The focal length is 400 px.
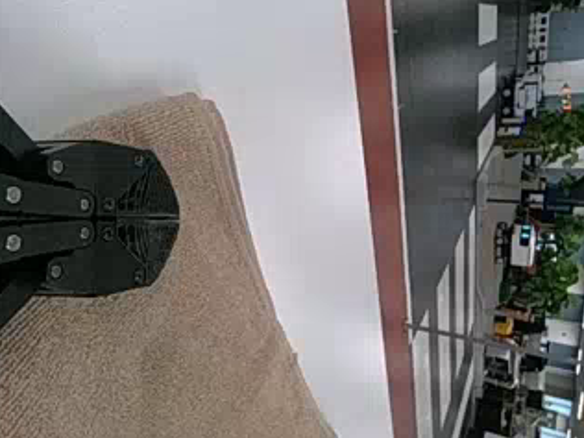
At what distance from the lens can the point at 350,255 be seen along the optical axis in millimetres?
435

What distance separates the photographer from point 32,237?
12.9 cm

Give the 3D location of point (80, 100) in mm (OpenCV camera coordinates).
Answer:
(-98, -55, 189)

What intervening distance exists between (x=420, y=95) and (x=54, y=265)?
3388 mm

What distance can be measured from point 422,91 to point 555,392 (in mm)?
7291

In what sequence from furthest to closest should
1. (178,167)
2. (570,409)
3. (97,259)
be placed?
(570,409)
(178,167)
(97,259)

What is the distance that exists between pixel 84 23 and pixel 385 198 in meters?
2.617

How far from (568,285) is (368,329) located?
28.462ft

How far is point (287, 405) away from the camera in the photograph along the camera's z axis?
34.2 centimetres

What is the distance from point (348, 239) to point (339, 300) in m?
0.066

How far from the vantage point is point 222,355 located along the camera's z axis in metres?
0.273

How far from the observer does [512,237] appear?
6.805m

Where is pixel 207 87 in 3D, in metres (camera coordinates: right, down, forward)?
(-0.051, -0.080, 0.247)

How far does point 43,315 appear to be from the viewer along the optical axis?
16.7 centimetres

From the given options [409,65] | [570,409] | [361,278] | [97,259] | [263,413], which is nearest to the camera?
[97,259]

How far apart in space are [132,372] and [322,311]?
8.43 inches

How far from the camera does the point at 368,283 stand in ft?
1.591

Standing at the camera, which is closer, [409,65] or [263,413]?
[263,413]

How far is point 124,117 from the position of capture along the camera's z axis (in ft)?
0.653

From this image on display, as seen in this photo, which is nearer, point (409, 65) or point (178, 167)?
point (178, 167)

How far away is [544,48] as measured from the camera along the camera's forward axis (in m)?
7.037

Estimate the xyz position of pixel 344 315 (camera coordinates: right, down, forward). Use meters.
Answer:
(0.059, 0.106, 0.439)
